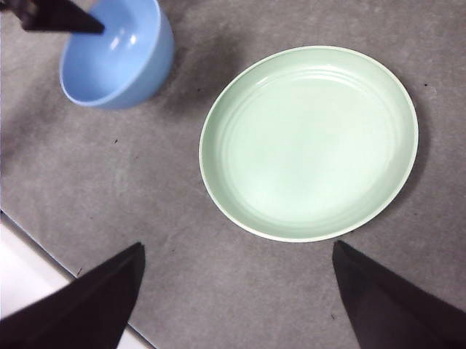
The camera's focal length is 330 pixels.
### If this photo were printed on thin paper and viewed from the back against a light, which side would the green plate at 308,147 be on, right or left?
left

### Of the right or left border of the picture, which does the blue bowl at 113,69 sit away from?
right

